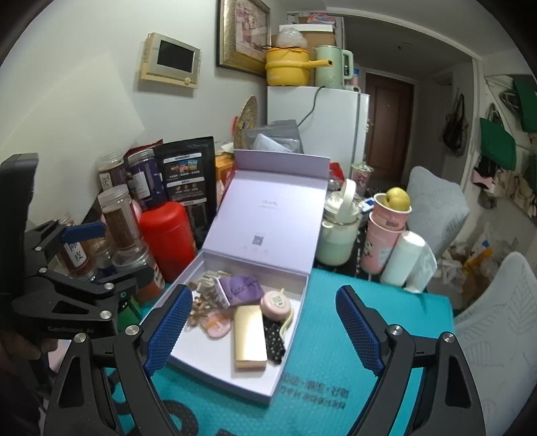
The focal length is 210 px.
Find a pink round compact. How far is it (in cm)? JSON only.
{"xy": [275, 305], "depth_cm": 30.9}
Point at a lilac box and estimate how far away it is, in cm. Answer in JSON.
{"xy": [263, 233], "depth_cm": 40.5}
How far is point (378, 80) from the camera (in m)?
2.46
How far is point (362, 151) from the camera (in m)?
0.88
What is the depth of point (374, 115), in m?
2.87
